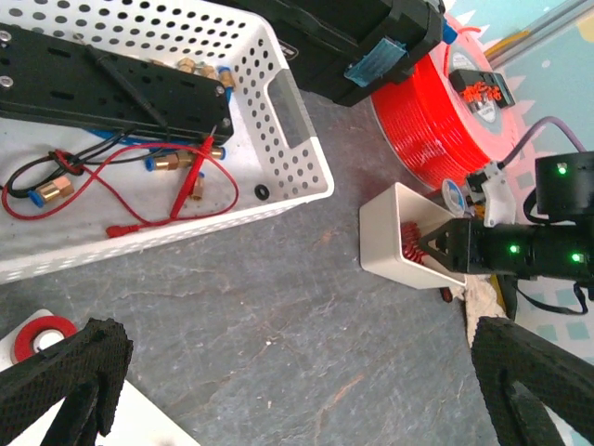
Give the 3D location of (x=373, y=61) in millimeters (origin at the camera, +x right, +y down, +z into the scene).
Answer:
(83, -221, 470)

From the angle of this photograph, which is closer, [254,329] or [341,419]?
[254,329]

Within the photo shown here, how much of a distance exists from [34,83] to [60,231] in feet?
0.372

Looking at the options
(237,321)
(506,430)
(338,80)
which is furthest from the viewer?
(338,80)

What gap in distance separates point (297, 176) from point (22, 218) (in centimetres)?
24.3

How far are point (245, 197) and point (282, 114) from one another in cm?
12.1

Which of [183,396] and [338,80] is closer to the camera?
[183,396]

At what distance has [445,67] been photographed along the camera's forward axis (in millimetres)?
569

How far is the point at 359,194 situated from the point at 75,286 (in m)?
0.379

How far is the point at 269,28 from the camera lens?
39.0cm

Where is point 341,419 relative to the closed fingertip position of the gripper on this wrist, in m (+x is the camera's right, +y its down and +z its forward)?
(0.034, 0.164, 0.305)

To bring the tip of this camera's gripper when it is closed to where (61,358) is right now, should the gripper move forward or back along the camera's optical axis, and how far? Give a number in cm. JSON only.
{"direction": "back", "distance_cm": 2.0}

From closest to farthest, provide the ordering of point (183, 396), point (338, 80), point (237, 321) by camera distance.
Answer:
point (183, 396) → point (237, 321) → point (338, 80)

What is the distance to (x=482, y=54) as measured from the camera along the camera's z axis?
29.25 inches

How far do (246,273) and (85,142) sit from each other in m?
0.187

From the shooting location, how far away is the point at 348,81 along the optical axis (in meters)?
0.518

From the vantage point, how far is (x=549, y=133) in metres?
0.743

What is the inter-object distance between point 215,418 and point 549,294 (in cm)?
70.4

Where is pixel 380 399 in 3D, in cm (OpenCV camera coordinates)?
(8.7, 19.7, 44.9)

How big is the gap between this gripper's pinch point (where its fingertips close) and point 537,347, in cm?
5.1

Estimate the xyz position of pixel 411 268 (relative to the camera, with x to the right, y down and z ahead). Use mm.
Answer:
(130, 41, 468)

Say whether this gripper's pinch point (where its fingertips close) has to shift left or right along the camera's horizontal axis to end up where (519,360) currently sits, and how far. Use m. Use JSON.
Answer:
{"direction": "right", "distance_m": 0.044}

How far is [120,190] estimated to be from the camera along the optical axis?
0.317 meters

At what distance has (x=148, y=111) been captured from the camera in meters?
0.321

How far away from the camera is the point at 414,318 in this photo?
1.770 feet

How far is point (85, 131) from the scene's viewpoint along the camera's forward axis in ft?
1.029

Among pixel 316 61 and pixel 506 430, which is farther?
pixel 316 61
